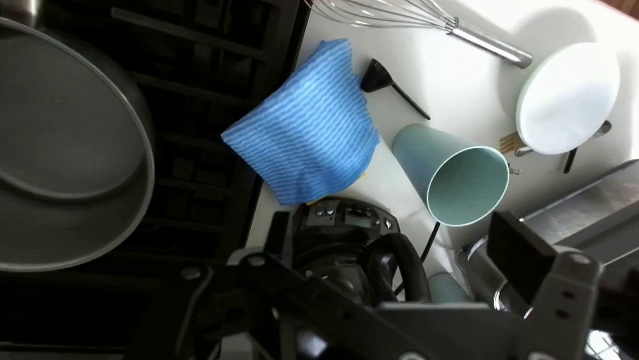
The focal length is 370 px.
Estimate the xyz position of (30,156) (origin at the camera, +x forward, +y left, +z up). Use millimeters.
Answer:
(343, 273, 24)

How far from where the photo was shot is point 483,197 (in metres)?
0.370

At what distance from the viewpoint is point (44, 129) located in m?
0.337

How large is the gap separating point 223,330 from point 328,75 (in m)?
0.299

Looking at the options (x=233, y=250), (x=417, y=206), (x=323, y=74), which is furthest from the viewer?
(x=417, y=206)

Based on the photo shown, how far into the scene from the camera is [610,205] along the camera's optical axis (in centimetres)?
49.2

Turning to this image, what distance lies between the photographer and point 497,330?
0.287 ft

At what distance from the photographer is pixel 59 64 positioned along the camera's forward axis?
317 millimetres

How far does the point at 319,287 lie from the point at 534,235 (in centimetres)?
8.7

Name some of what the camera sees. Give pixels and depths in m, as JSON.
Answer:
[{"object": "black scoop", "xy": [376, 77], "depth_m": 0.404}, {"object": "whisk", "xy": [425, 20], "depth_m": 0.398}, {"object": "white bowl", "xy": [568, 97], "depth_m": 0.468}, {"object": "coffee maker", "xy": [346, 230], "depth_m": 0.467}]

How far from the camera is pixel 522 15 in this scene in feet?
1.395

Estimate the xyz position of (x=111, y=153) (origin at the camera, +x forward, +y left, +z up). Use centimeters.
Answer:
(36.0, 20.7, 2.8)

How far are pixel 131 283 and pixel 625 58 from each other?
68.4cm

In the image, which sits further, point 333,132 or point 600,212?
point 600,212

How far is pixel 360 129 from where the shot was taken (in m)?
0.428

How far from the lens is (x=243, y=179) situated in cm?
41.3

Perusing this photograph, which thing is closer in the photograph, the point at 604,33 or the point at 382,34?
the point at 382,34

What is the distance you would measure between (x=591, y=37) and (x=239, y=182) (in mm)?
466
